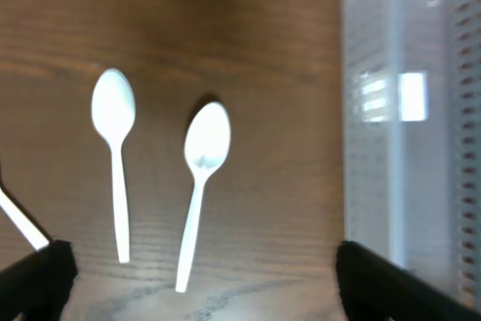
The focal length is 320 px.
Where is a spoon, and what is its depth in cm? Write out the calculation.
Position in the image: (209, 136)
Edge pixels: (178, 291), (215, 102)
Size in the image = sqrt((215 - 178)**2 + (291 - 102)**2) = 193 px
Physical size ~ 17.1 cm
Depth = focal length * physical size / size in the image = 320 * 17.1 / 193 = 28.4 cm
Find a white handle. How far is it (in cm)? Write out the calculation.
Position in the image: (189, 241)
Edge pixels: (180, 292), (199, 180)
Size in the image = sqrt((199 - 180)**2 + (292 - 180)**2) = 114 px
Physical size ~ 10.2 cm
Depth = focal length * physical size / size in the image = 320 * 10.2 / 114 = 28.6 cm
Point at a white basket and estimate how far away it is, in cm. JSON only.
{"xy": [427, 17], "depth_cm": 30.2}
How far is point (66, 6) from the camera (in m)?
0.28
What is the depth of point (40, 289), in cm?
8.0
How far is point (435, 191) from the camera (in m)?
0.30
